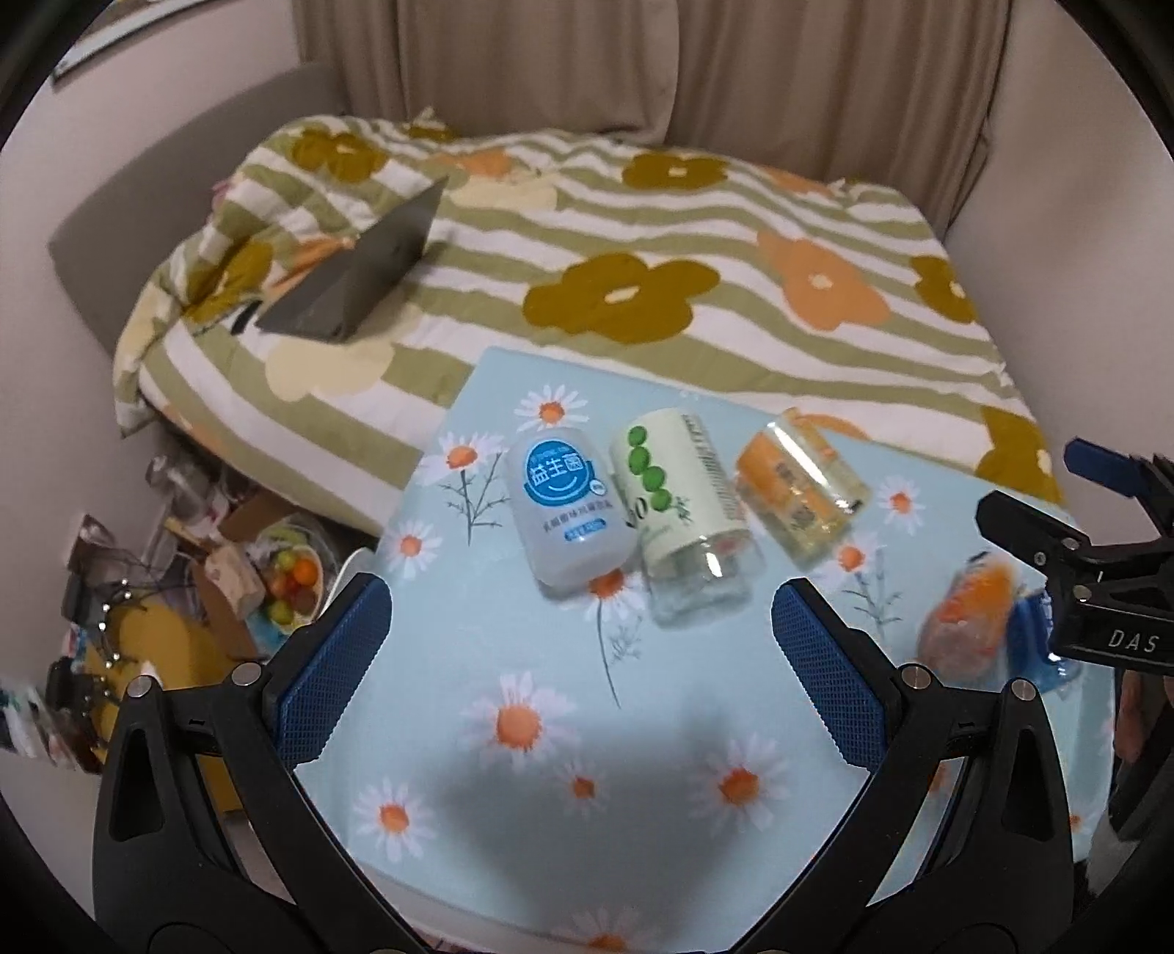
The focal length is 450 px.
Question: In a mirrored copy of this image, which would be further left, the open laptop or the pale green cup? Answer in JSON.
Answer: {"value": "the pale green cup"}

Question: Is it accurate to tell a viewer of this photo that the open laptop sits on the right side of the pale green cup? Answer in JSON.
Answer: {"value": "no"}

